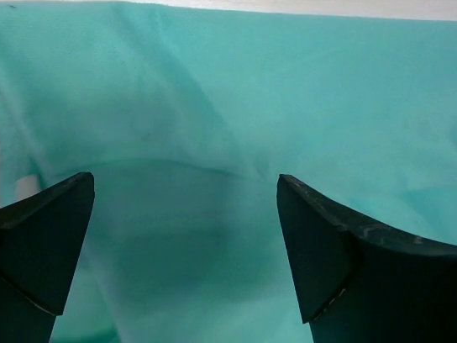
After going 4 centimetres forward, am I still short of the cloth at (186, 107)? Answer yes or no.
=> yes
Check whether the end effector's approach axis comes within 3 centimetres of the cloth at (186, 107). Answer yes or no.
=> yes
